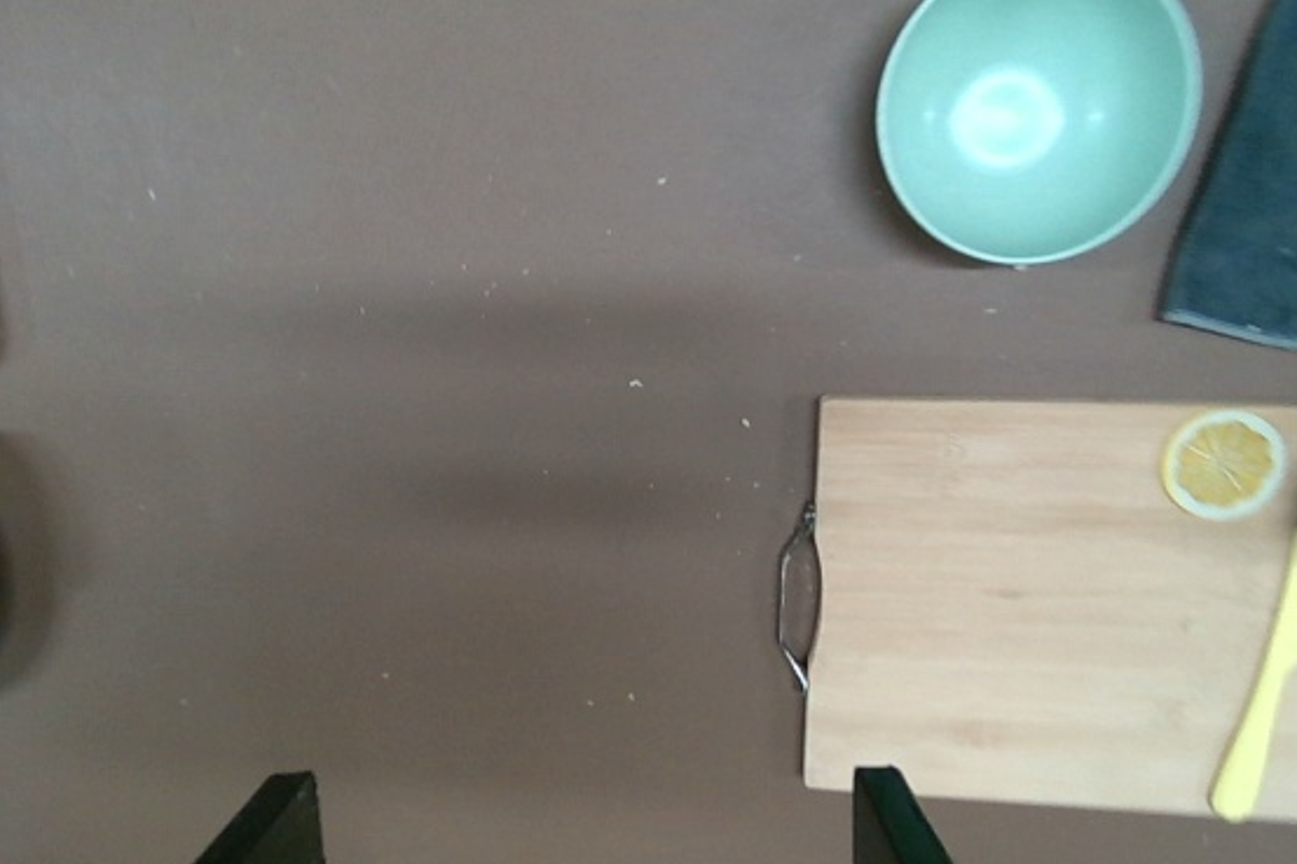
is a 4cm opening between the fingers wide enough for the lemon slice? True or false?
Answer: False.
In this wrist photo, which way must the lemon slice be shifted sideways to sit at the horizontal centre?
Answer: left
